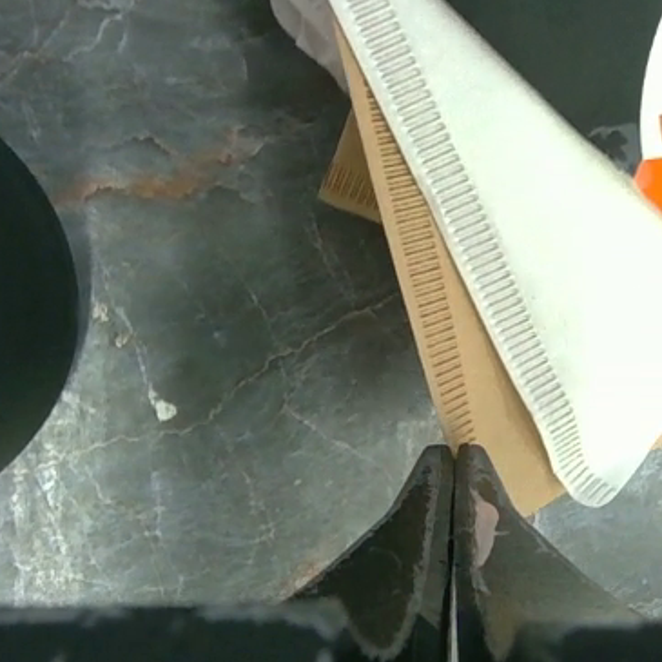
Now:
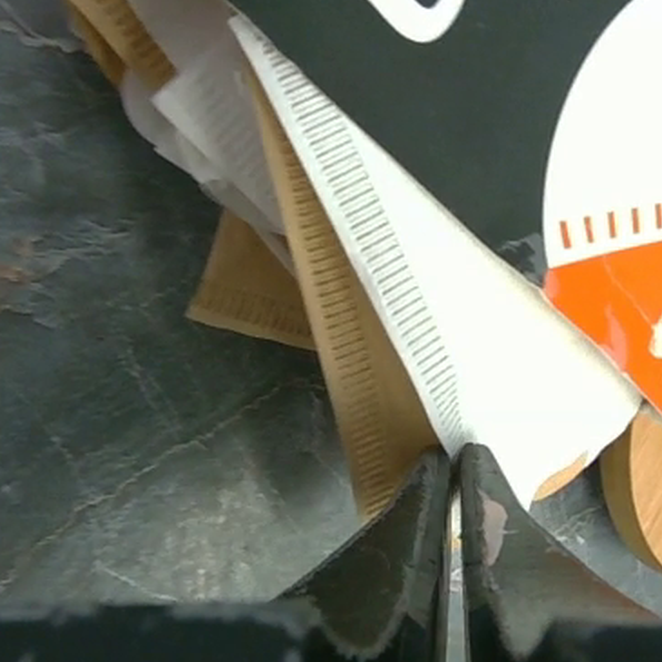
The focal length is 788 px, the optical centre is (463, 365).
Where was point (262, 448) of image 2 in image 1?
hidden
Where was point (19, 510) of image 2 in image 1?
[225, 353]
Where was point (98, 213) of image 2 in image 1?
[291, 105]
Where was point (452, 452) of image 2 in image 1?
moved
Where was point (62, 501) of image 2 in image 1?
[259, 350]
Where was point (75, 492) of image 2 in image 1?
[269, 343]
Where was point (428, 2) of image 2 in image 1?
out of view
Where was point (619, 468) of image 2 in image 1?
out of view
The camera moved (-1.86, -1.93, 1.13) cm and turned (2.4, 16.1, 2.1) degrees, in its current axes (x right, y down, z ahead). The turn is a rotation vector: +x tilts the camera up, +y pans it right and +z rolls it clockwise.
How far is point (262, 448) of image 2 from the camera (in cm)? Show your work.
In image 1: hidden, so can't triangulate
Depth ≈ 17.1 cm
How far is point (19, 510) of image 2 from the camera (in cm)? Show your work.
In image 1: (225, 353)
Lens distortion: small
With the camera's turn undone = (225, 353) rotated by (-2.4, -16.1, -2.1) degrees = (-47, 401)
Shift in y = 401 - 510 = -109 px
Pixels from centre = 401 - 365 = 36 px
Depth = (focal length · move down - pixels from centre · move ahead) / shift = (788 · (-1.93) - 36 · 1.13) / (-109) = (-1520.84 - 40.68) / (-109) = -1561.52 / (-109) = 14.3 cm
